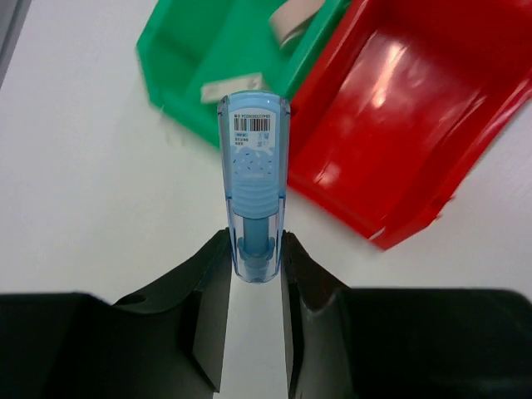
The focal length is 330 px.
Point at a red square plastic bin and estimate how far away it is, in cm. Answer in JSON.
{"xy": [416, 82], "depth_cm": 26.7}
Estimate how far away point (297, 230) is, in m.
0.309
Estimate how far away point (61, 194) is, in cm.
36.9
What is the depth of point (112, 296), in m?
0.366
